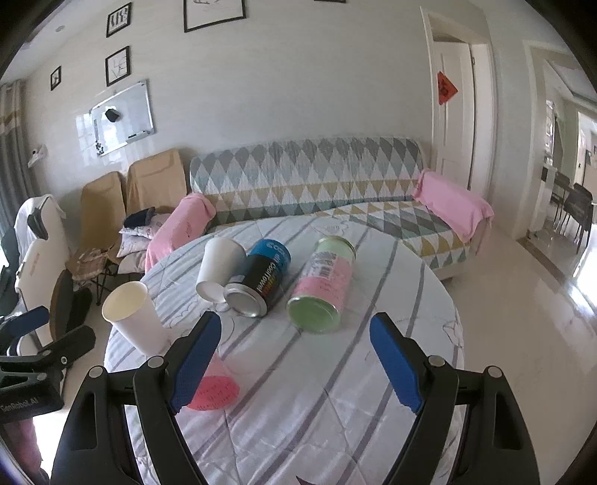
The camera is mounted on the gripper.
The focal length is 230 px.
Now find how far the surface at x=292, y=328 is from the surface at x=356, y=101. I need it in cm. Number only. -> 153.6
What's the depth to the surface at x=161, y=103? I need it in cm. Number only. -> 108.8
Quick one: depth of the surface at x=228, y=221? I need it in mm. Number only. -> 1360
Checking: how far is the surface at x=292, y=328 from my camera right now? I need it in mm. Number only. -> 280
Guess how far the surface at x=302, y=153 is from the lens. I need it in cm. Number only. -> 129.2
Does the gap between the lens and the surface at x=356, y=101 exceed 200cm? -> Nope.
